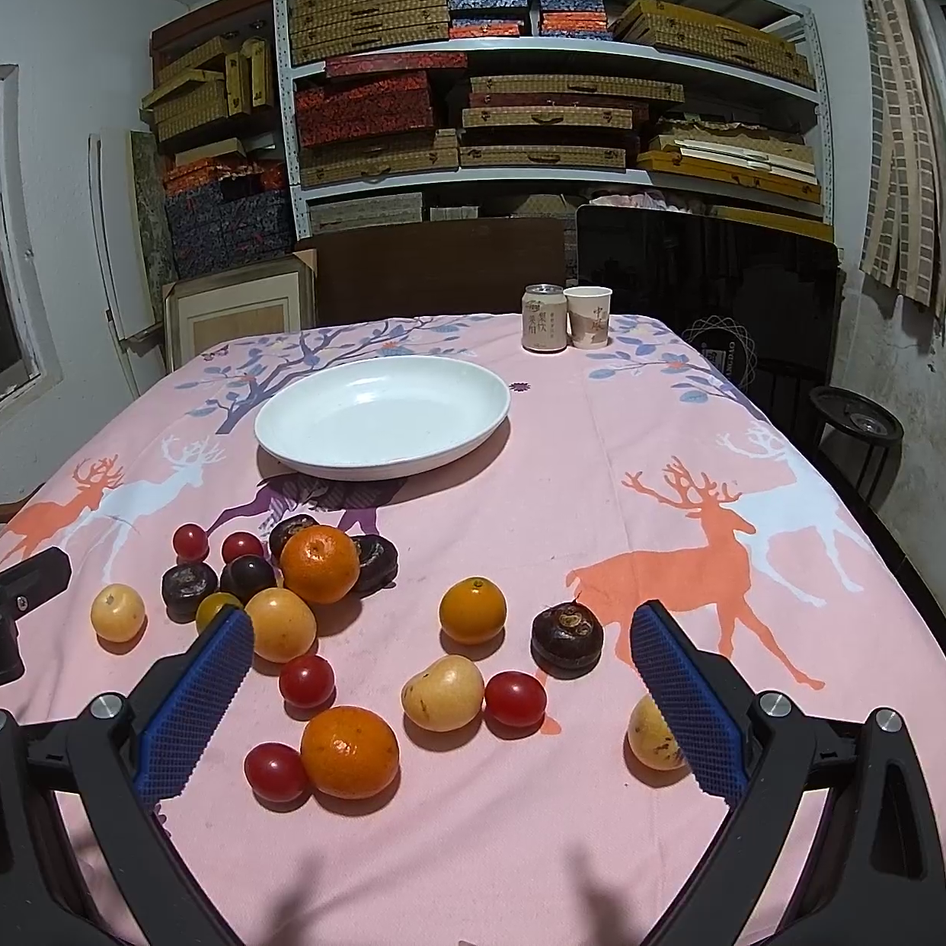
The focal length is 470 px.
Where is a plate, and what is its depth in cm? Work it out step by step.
Position in the image: (383, 419)
Endpoints: (255, 432), (510, 404)
Size in pixels = sqrt((510 - 255)^2 + (432 - 404)^2) = 257 px
Real size: about 25.2 cm
Depth = focal length * real size / size in pixels = 470 * 25.2 / 257 = 46.1 cm
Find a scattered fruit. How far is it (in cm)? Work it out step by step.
Position in the image: (321, 564)
Endpoints: (288, 541), (352, 587)
Size in pixels = sqrt((352 - 288)^2 + (587 - 541)^2) = 79 px
Real size: about 4.6 cm
Depth = focal length * real size / size in pixels = 470 * 4.6 / 79 = 27.4 cm
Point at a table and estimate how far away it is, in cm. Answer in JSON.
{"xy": [595, 490], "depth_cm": 37.0}
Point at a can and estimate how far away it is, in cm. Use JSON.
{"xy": [543, 318], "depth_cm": 62.1}
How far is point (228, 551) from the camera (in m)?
0.307
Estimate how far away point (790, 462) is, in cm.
35.7
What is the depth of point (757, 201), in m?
1.132
